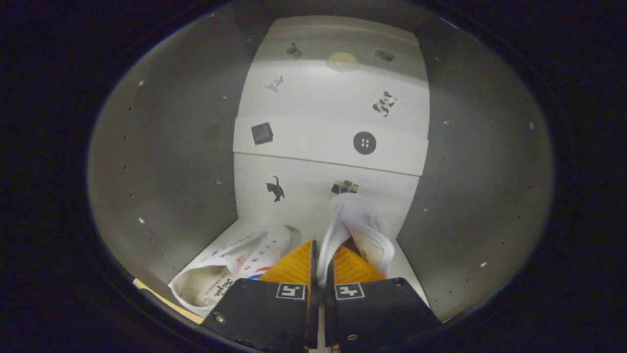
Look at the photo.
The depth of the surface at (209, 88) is 13.9 centimetres.
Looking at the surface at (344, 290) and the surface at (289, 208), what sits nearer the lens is the surface at (344, 290).
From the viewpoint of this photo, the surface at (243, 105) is 22.9 centimetres away.
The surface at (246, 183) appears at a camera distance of 26.4 centimetres.
